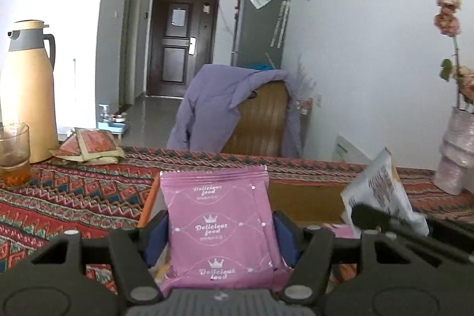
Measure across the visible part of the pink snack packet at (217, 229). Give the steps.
Physical size: about 5.2 cm
Edge pixels: (169, 231), (273, 227)
Size in pixels = sqrt((273 - 169)^2 + (231 - 227)^2) = 104 px
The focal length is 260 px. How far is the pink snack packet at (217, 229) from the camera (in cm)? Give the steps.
Distance = focal length * physical size / size in pixels = 260 * 5.2 / 104 = 13.0 cm
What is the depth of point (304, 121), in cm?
205.1
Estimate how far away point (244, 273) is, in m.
0.111
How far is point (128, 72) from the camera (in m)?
3.630
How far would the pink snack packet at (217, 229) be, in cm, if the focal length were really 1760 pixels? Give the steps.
Distance = focal length * physical size / size in pixels = 1760 * 5.2 / 104 = 88.0 cm
